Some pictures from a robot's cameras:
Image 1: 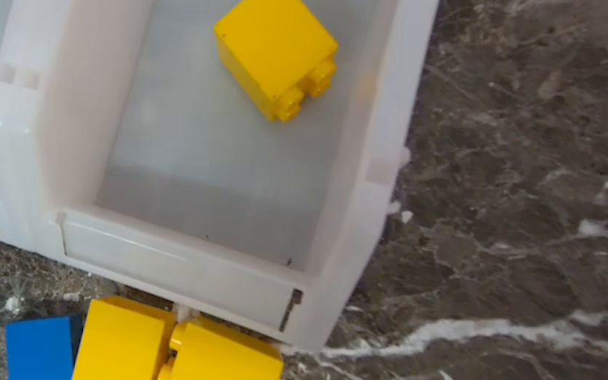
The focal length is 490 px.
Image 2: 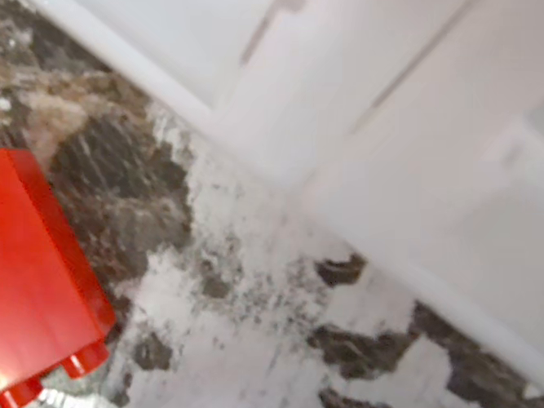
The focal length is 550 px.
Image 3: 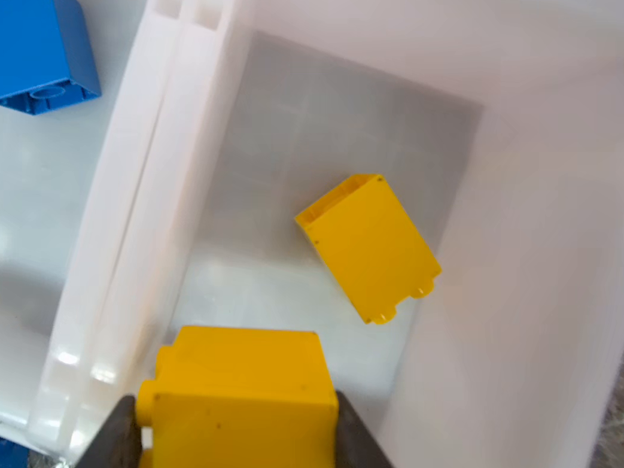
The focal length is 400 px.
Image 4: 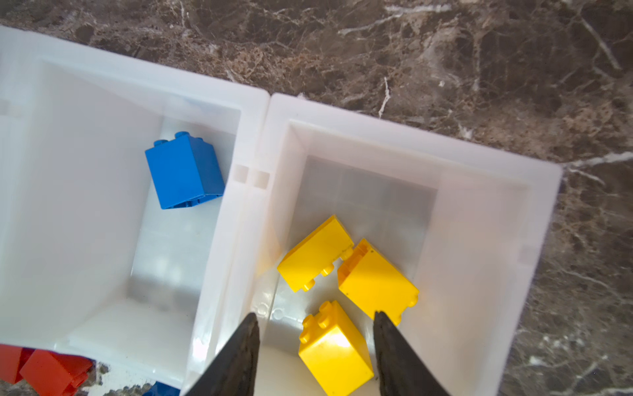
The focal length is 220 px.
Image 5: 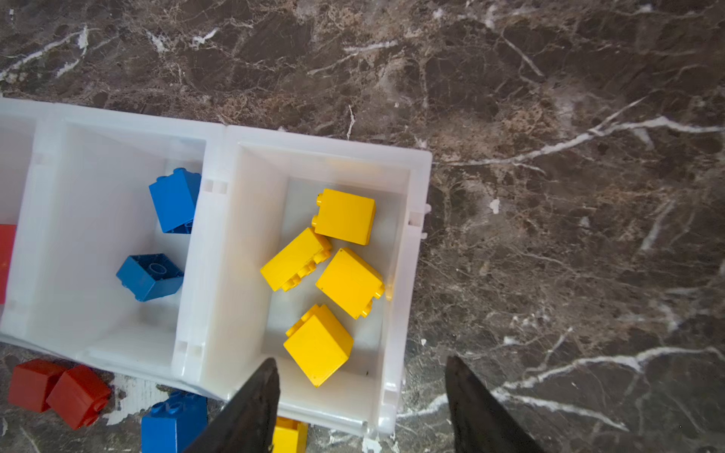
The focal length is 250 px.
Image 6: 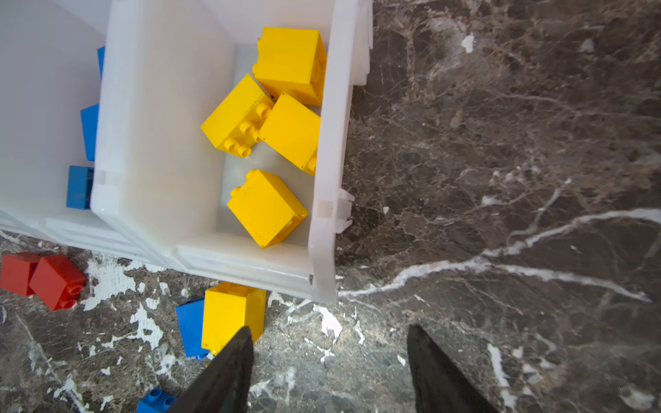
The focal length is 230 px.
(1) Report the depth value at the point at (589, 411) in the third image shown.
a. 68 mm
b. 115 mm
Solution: b.
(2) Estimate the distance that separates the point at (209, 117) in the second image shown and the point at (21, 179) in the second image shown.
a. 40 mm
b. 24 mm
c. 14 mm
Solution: a.
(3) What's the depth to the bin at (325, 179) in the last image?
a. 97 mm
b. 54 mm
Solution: a.
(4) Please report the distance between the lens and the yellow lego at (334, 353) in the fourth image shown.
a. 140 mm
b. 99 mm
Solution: a.
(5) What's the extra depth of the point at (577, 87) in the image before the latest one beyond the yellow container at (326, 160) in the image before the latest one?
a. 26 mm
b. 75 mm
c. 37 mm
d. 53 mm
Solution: d.
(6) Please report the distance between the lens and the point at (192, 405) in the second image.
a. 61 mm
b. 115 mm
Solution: b.
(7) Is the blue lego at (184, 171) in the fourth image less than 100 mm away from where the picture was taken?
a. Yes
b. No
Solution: b.
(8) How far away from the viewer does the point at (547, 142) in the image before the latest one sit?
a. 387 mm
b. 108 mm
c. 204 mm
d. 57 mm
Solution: c.
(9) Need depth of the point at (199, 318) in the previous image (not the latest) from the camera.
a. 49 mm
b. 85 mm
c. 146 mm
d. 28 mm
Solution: c.
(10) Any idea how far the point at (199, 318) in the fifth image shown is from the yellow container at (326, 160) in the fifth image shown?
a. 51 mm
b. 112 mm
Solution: b.
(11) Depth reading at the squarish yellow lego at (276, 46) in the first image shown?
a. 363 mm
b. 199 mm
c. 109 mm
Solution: b.
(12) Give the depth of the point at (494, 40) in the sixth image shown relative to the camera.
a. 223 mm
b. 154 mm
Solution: b.
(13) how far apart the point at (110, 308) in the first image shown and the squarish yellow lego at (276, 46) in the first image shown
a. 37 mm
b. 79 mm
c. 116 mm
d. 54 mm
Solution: c.
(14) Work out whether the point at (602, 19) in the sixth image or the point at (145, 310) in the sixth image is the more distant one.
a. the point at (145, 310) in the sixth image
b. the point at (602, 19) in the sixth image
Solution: a.
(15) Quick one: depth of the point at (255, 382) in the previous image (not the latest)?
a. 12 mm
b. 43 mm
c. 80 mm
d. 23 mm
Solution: c.
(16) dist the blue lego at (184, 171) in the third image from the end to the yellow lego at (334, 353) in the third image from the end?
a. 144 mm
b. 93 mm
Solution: a.
